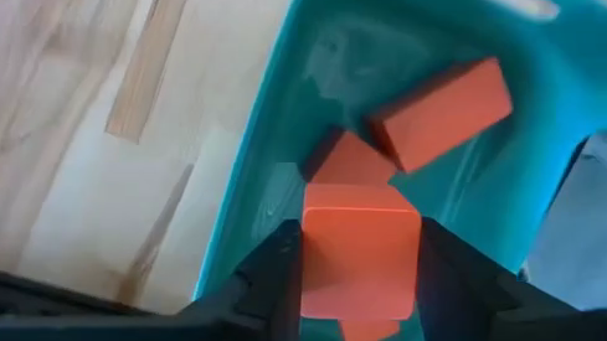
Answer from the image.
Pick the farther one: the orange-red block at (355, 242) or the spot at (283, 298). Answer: That would be the orange-red block at (355, 242).
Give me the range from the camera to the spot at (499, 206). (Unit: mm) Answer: It's 202 millimeters away.
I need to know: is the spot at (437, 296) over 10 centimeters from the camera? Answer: Nope.
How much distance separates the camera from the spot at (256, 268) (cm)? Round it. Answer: About 8 centimeters.
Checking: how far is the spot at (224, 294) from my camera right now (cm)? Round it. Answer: Maybe 7 centimeters.
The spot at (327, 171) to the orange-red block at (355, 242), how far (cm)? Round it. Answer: Somewhere around 9 centimeters.
